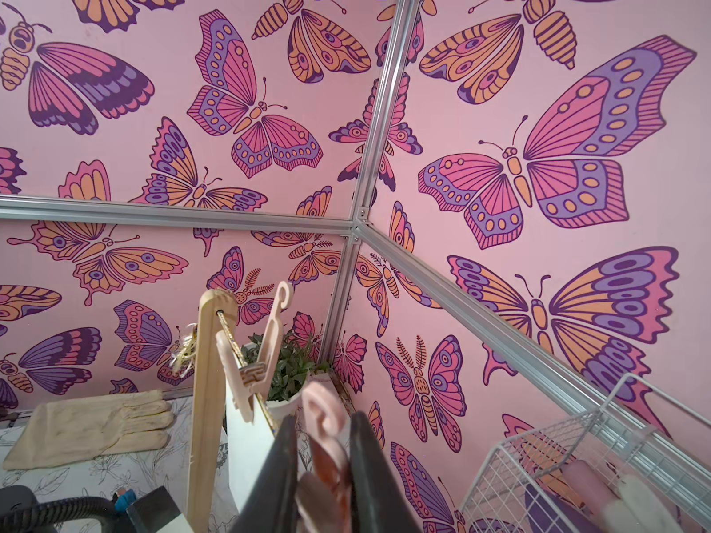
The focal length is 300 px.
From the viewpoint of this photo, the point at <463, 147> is 50 centimeters away.
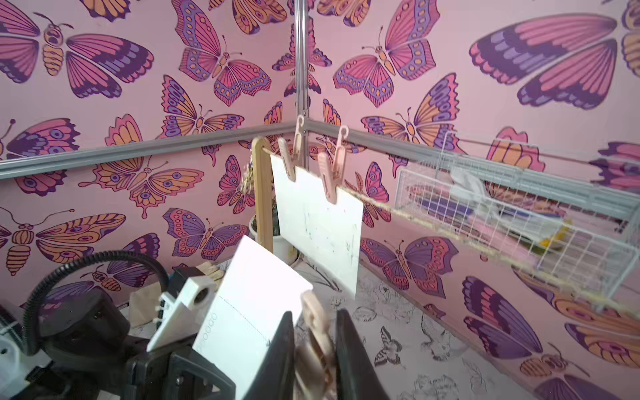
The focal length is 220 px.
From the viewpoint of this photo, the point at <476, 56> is 42 centimeters away.
